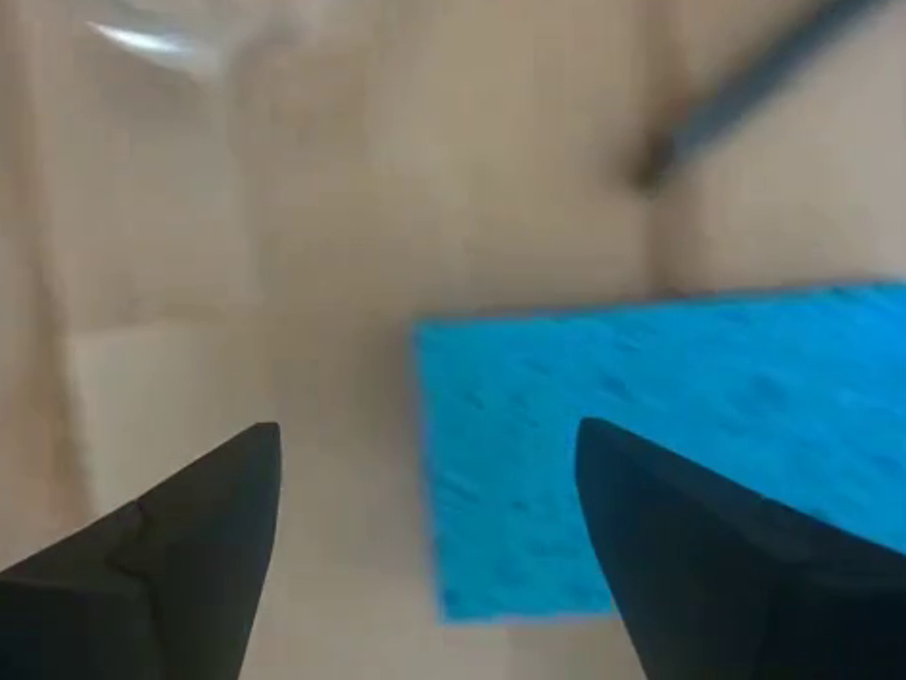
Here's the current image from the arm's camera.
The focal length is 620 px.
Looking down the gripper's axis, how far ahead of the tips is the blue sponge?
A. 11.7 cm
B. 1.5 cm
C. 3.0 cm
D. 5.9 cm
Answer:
B
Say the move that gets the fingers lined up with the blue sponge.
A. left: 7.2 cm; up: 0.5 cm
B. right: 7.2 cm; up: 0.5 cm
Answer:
B
